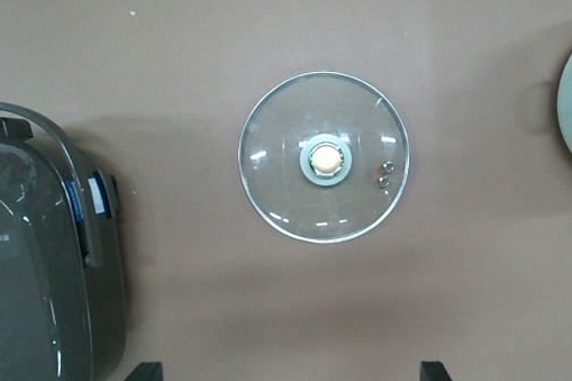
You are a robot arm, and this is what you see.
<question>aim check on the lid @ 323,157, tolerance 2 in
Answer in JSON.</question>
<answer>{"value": false}</answer>
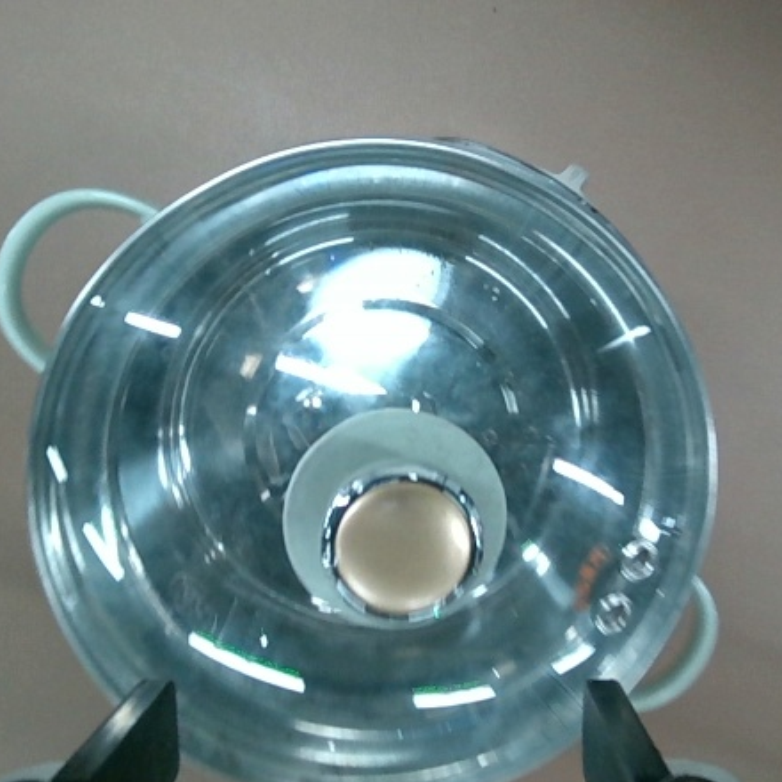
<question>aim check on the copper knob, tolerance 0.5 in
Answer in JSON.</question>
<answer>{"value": false}</answer>
